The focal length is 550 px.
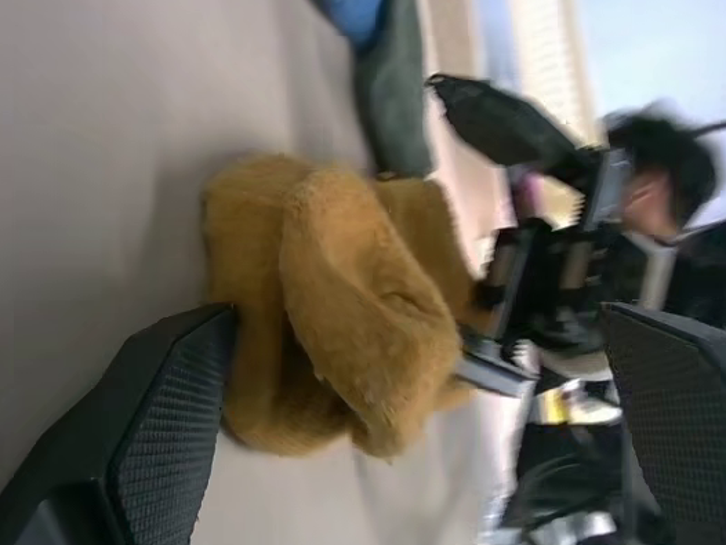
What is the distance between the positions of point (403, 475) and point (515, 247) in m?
0.102

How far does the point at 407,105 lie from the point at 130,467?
0.223 m

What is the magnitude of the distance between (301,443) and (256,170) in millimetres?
60

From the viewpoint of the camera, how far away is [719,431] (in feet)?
0.213

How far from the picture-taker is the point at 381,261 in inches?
5.08

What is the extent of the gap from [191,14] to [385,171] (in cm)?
11.7

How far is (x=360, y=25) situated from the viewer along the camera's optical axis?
0.706ft

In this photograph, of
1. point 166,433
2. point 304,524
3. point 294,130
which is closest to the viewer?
point 166,433

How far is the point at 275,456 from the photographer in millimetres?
124

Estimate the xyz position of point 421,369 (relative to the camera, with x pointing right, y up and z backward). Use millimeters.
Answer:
(11, -18, -99)

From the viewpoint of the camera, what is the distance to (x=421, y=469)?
225 millimetres

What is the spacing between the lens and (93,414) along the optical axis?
64 mm

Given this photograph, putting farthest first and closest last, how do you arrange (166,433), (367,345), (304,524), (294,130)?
(294,130) > (304,524) > (367,345) > (166,433)

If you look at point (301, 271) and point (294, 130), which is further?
point (294, 130)

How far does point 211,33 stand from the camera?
0.448 feet

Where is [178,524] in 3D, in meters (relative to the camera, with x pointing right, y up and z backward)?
(-0.025, -0.035, -0.073)

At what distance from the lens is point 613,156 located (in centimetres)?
20.8

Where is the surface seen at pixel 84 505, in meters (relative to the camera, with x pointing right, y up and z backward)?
(-0.029, -0.025, -0.056)

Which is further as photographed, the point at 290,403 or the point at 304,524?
the point at 304,524

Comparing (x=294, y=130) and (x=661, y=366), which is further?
(x=294, y=130)

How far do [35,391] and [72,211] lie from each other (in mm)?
30

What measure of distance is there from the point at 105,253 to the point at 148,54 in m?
0.047

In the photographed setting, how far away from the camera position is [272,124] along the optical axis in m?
0.157
